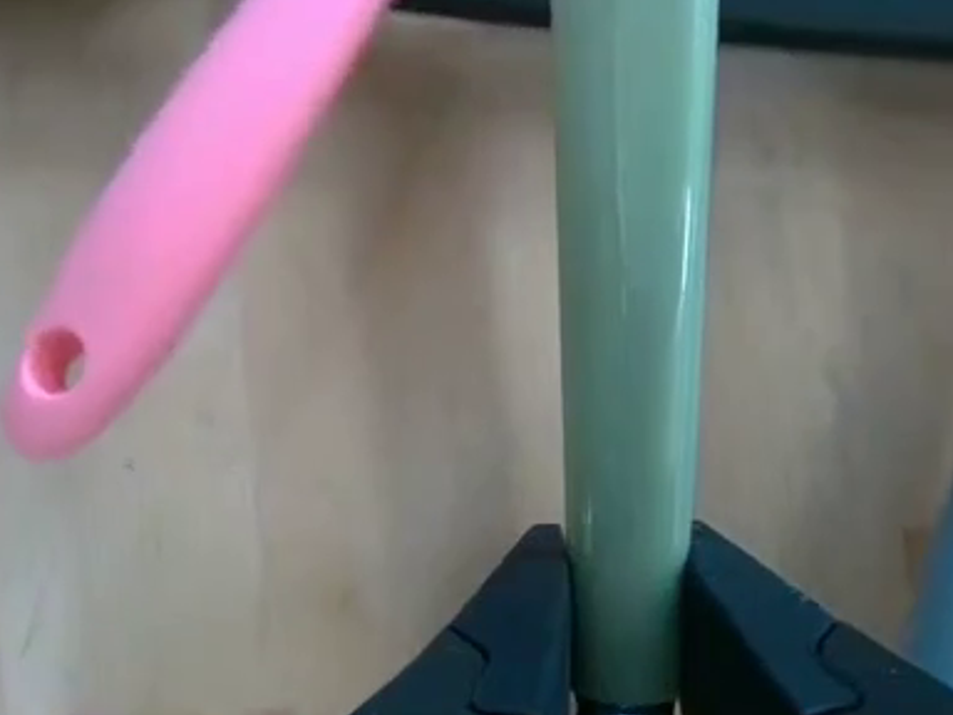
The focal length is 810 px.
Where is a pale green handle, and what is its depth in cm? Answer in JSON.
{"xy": [636, 33], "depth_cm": 7.6}
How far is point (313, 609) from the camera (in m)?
0.114
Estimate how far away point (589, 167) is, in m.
0.079
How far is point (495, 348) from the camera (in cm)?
11.5
